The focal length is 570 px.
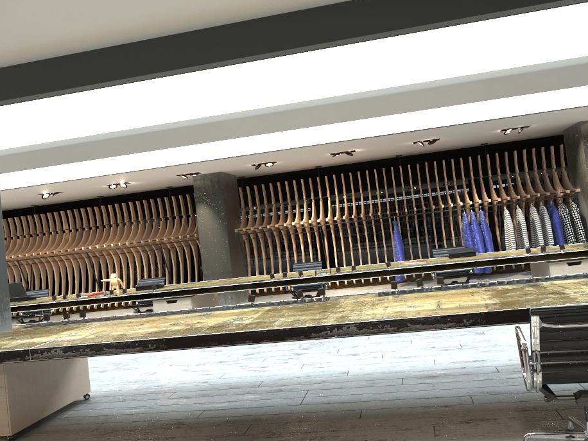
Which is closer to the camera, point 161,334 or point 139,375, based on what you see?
point 161,334

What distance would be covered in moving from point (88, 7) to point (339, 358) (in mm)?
4174

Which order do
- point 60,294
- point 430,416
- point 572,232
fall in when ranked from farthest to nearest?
point 60,294, point 572,232, point 430,416

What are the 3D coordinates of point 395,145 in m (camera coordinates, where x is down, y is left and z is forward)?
(-1.44, -1.94, 10.88)

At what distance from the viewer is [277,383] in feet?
17.3

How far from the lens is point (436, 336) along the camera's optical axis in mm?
6499

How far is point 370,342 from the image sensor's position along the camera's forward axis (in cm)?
660

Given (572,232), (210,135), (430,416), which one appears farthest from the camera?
(572,232)

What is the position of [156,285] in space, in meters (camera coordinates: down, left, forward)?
(0.97, 2.04, 8.44)

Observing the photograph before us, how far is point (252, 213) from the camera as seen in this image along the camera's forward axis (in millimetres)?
13167

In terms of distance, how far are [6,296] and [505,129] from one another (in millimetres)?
8622

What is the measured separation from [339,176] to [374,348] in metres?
12.0

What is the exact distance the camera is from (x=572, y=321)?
9.32 feet

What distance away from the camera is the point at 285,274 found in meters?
7.57

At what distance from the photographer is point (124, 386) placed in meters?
5.84

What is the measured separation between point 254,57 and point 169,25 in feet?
1.91

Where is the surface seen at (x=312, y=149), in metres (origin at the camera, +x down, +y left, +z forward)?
(-1.27, -0.33, 10.09)

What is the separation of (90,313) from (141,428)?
965 centimetres

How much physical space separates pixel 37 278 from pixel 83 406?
9.97 metres

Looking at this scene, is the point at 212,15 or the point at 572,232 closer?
the point at 212,15

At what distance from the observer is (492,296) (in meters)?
4.09

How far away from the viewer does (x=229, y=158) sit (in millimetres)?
10087

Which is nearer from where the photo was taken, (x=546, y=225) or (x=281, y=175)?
(x=546, y=225)
